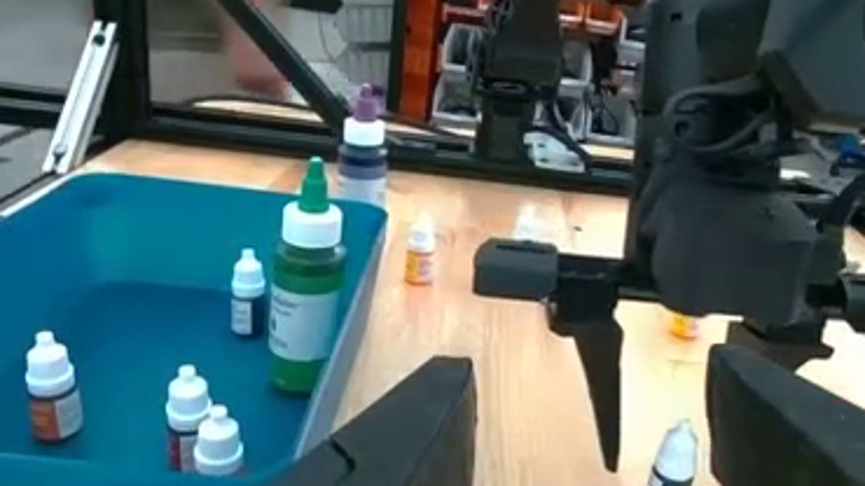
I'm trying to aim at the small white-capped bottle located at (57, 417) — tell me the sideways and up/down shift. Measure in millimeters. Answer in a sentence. I'd say 208 mm to the left and 124 mm down.
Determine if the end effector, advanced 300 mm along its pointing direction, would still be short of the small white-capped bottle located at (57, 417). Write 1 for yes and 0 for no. 0
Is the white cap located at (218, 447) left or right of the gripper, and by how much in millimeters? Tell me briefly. Looks like 117 mm to the left.
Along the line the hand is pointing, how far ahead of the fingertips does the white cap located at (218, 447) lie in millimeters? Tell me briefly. Close to 127 mm.
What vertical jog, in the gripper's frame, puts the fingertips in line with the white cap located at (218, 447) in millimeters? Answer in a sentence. It's 104 mm down.
